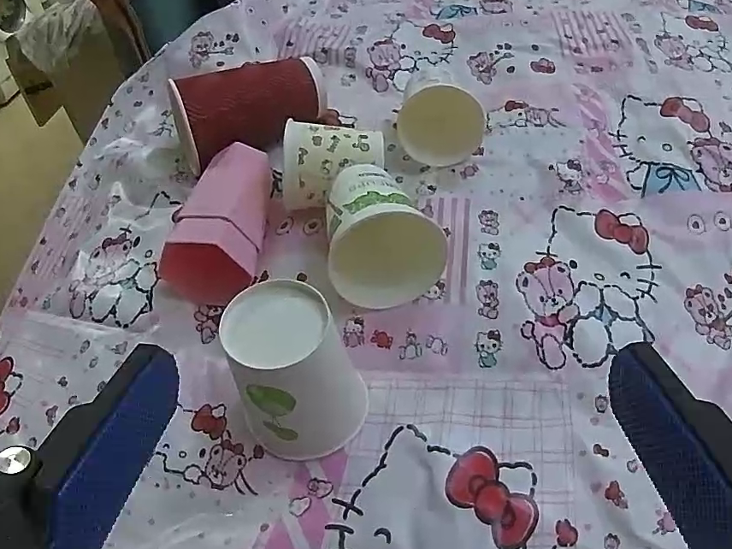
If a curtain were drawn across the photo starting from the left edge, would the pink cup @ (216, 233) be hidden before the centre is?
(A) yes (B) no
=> A
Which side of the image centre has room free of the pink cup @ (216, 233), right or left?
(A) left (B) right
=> B
